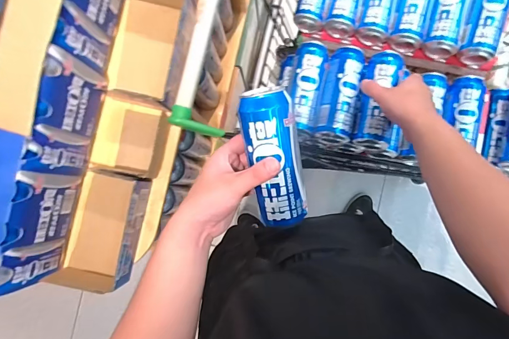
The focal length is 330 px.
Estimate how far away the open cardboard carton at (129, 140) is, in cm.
63.2
